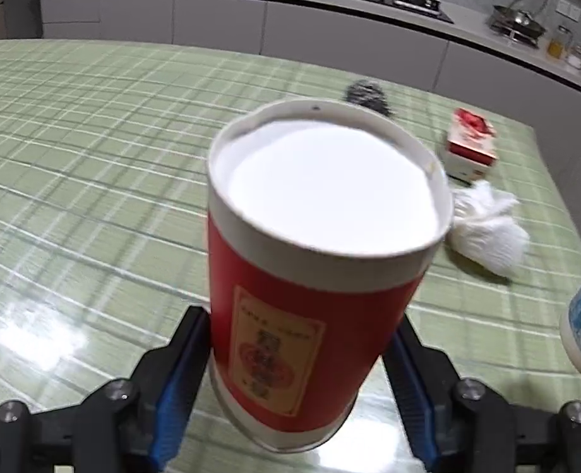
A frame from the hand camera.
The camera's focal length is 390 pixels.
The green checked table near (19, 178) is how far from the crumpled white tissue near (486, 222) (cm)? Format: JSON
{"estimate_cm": 38.0}

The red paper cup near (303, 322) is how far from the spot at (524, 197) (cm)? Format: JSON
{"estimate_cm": 36.7}

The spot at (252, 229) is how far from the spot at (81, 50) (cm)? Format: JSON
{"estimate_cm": 61.4}

